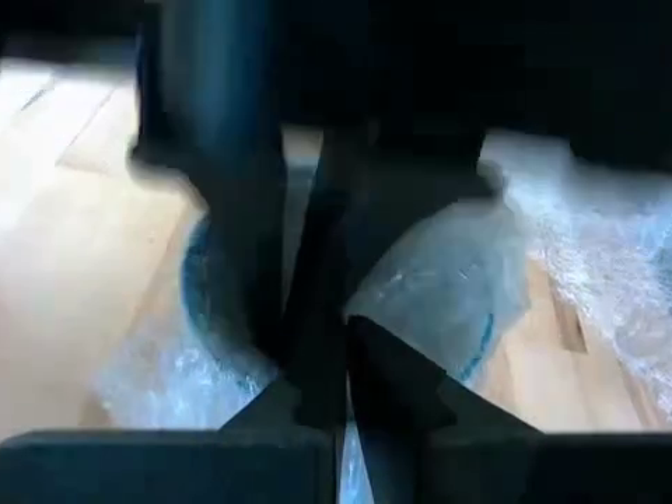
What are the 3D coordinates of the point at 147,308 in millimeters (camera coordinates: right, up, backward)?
(-98, -29, -228)

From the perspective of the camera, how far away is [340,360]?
8.0 cm

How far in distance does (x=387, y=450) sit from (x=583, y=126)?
5.7 centimetres

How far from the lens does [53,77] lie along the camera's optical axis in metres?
0.332

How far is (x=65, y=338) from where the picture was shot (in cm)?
21.0

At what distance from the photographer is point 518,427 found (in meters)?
0.060

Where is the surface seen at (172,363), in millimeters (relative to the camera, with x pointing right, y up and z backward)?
(-79, -54, -213)

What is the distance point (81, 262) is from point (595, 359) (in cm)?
28.9

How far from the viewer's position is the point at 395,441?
7.0 centimetres

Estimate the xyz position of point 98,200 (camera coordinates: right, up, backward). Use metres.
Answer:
(-0.145, 0.031, -0.266)

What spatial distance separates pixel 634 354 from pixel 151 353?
26.2 centimetres

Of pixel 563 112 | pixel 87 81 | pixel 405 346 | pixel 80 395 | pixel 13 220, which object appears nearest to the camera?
pixel 563 112

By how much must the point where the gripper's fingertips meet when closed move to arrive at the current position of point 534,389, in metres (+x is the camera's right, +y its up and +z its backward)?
(0.101, -0.052, -0.133)

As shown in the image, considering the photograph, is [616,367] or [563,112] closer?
[563,112]

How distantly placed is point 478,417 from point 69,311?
21.9 cm

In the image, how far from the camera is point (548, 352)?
10.18 inches

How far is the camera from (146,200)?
10.77 inches

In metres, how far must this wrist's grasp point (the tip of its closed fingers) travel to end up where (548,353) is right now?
0.191

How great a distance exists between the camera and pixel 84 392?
196mm

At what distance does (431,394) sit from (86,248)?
23.4cm

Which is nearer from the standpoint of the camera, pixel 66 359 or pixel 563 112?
pixel 563 112

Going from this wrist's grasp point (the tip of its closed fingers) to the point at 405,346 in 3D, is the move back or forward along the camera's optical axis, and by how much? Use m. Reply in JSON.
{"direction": "back", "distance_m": 0.022}

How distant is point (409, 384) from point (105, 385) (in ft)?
0.589

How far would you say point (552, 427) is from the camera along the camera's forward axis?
231 mm

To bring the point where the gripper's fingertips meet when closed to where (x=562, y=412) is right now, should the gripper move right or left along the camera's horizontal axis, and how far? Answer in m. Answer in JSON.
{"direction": "right", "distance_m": 0.113}

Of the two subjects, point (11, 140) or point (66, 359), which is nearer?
point (66, 359)

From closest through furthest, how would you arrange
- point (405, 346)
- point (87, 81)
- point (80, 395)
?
1. point (405, 346)
2. point (80, 395)
3. point (87, 81)
